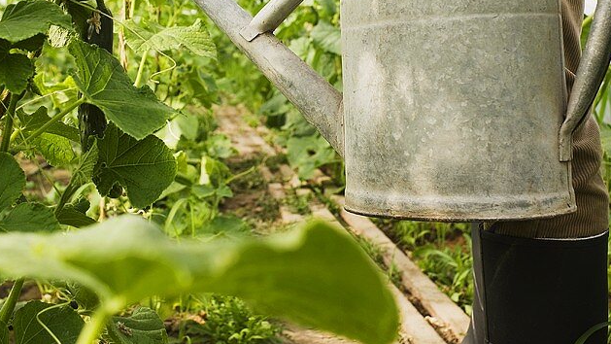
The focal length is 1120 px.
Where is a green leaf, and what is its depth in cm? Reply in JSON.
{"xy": [226, 267], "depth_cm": 51.9}
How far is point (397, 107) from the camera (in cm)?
102.9
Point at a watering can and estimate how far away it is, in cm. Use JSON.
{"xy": [442, 52], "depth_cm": 101.3}
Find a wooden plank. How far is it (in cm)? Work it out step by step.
Position in the image: (414, 279)
Edge pixels: (338, 197), (463, 334)
Apparent size = sqrt((463 - 338)**2 + (334 - 197)**2) = 185 px
Actual size ~ 31.3 cm
Distance = focal length * actual size / apparent size = 1120 * 31.3 / 185 = 189.5 cm
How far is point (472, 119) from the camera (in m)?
1.002
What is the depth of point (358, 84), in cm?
106.7
